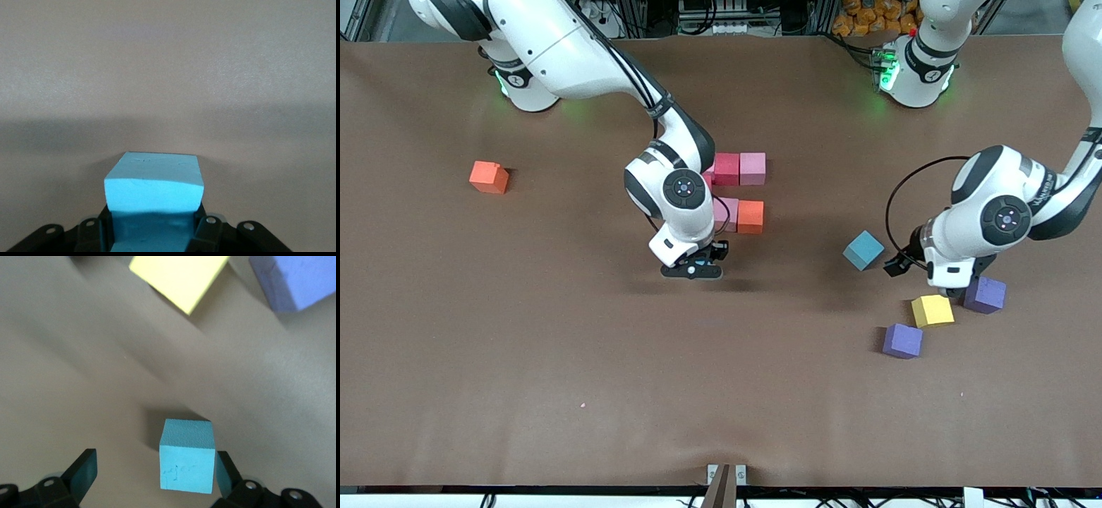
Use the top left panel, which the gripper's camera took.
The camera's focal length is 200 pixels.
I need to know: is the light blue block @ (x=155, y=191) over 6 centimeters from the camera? Yes
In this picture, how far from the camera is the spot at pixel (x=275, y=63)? 17.2 centimeters
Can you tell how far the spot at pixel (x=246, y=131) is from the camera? 17.8 centimeters
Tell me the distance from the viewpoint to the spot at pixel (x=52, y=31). 16.9 centimeters
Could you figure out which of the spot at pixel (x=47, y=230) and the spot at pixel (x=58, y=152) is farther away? The spot at pixel (x=58, y=152)
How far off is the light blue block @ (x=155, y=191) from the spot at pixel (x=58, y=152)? 10.8 centimeters
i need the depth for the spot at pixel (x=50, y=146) 18.0 centimeters
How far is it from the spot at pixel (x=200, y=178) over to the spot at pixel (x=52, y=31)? 16.8 centimeters
